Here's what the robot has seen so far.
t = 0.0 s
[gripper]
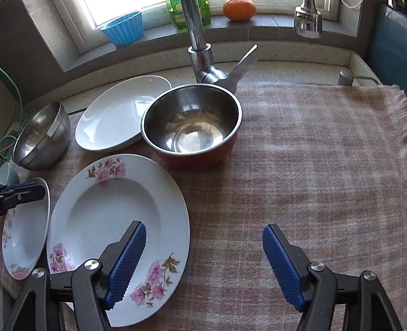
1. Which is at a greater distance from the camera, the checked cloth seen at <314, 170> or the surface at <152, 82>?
surface at <152, 82>
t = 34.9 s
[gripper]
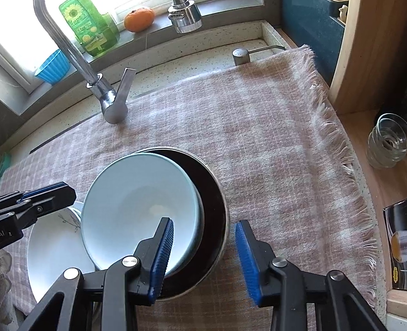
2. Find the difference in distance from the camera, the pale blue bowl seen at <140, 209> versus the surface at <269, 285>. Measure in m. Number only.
0.103
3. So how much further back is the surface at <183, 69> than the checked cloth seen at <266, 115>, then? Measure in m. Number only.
0.139
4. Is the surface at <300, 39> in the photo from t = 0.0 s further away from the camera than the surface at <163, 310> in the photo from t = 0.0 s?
Yes
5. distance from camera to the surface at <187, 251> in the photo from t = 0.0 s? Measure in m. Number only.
0.163
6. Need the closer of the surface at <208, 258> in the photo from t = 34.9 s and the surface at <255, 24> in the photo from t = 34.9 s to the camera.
surface at <208, 258> in the photo from t = 34.9 s
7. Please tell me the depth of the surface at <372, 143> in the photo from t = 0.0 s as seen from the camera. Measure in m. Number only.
0.208
